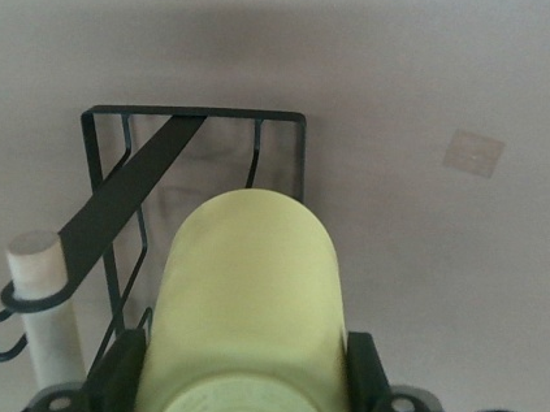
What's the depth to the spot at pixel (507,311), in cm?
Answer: About 33.0 cm.
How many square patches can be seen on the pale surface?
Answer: There is one square patch on the pale surface.
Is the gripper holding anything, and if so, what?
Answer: Yes, it appears to be holding a pale yellow-green cup between its dark fingers.
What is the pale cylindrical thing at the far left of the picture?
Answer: It looks like a whitish rod or peg, with a dark metal loop around it.
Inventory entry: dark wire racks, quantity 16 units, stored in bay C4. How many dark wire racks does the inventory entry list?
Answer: The entry lists 16 units.
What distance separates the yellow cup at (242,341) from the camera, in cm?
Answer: About 12.6 cm.
